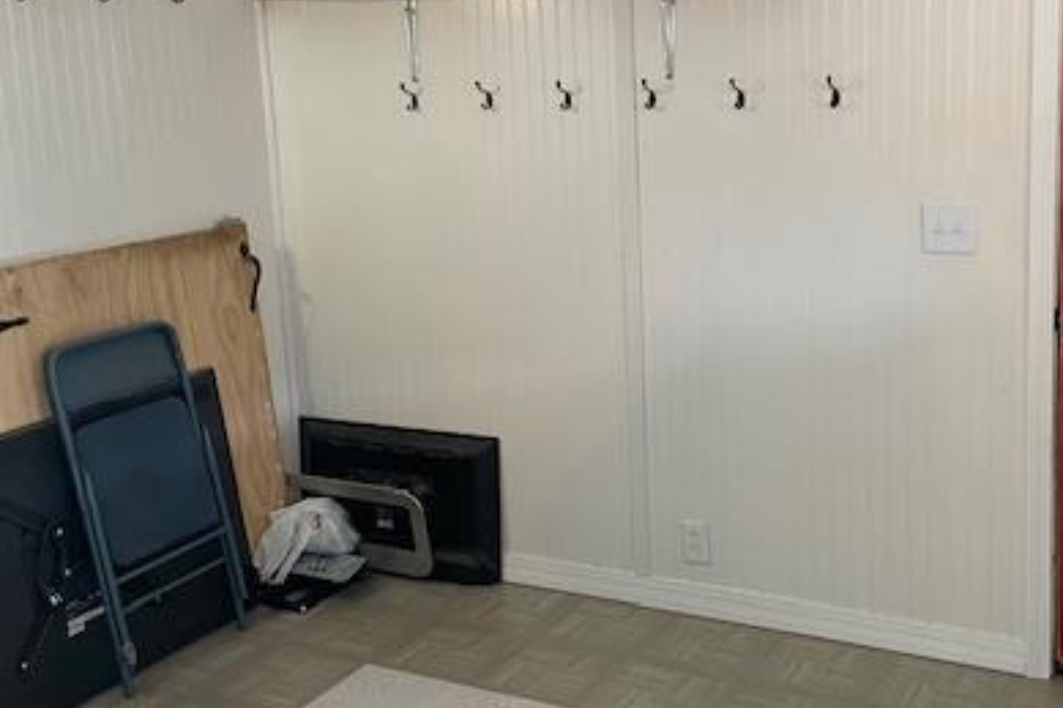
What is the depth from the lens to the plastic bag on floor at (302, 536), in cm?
396.7
